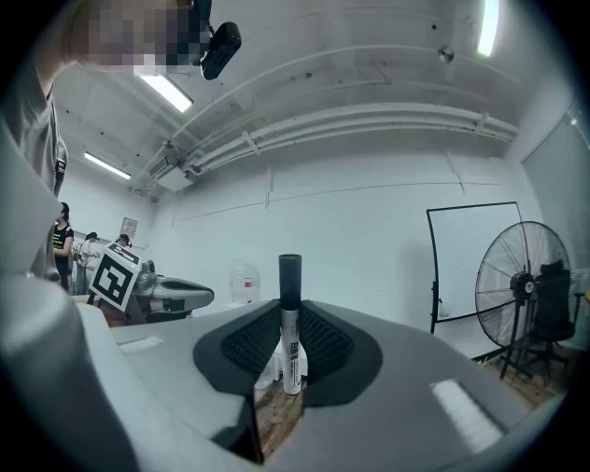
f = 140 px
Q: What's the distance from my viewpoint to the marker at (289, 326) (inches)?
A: The marker at (289, 326) sits about 4 inches away.
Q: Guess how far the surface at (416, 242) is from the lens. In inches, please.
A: Its depth is about 43 inches.
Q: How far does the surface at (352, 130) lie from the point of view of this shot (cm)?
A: The depth is 118 centimetres.
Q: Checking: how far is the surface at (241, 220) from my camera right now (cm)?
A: Its depth is about 185 centimetres.
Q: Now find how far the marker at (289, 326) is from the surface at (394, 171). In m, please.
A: It's about 1.80 metres.
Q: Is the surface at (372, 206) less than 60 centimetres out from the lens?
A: No.
